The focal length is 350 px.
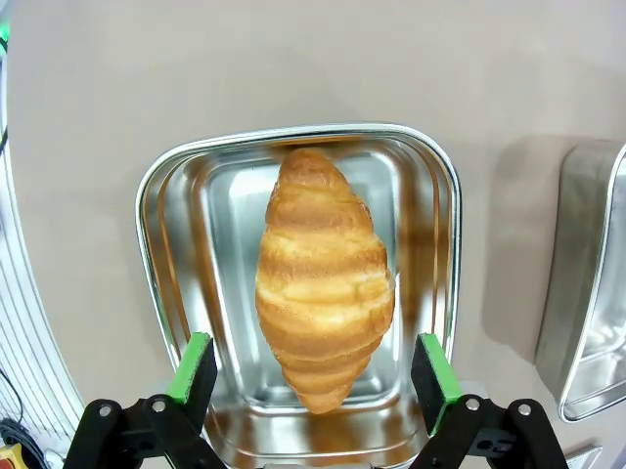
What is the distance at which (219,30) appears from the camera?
15.7cm

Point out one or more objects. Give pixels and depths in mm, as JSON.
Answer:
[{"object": "steel container", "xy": [161, 254], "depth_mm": 145}, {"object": "croissant", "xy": [324, 283], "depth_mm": 148}]

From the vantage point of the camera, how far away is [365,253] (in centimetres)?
15.2

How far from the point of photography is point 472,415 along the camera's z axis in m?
0.082

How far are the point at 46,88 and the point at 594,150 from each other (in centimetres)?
32.6

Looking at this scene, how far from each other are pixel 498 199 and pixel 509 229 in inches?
0.78

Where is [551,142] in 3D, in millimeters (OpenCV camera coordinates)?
(140, -59, 170)

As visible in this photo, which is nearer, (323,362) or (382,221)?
(323,362)

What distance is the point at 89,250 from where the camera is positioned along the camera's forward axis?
0.636 ft

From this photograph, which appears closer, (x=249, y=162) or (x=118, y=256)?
(x=249, y=162)

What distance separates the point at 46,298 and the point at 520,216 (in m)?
0.325

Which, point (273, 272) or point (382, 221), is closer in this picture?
point (273, 272)

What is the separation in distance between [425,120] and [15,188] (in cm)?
26.8

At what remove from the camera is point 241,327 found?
0.670 feet

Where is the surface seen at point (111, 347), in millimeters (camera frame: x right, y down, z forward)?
(-143, 75, 215)

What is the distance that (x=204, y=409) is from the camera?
0.353 feet

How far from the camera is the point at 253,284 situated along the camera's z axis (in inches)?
7.74

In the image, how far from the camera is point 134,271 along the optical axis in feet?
0.648
